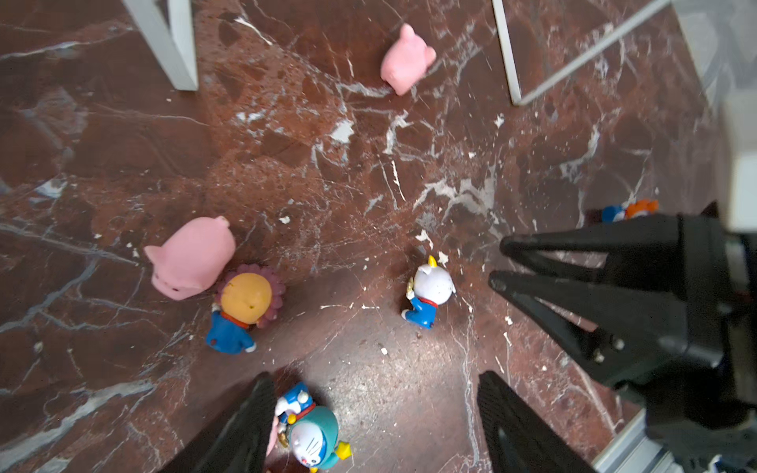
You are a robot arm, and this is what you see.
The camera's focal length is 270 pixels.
- Between the teal-hooded cartoon figurine at pixel [308, 426] and the rounded pink pig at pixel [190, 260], which sits farther from the robot's fingertips?
= rounded pink pig
- In the picture, would the rounded pink pig be moved right or left to get to the white-headed figurine at pixel [432, 288]?
= right
- with the teal-hooded cartoon figurine at pixel [308, 426] as reference, is the white-headed figurine at pixel [432, 288] up or down in the image
= up
